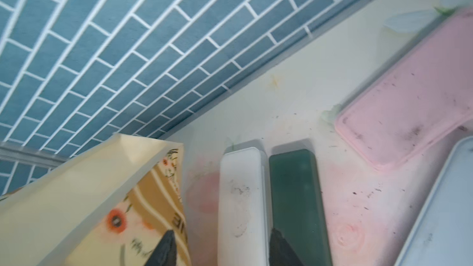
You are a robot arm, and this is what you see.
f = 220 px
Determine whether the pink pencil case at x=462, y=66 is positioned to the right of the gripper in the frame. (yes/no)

Yes

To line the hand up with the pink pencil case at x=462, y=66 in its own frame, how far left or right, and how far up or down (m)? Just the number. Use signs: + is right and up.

[+0.271, +0.025]

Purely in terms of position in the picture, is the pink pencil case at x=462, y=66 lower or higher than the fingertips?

Higher

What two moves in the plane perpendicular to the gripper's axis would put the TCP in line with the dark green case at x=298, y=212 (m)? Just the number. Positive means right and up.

[+0.111, -0.158]

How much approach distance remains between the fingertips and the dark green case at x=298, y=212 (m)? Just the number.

0.147

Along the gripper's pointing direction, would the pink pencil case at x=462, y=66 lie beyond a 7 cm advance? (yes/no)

Yes

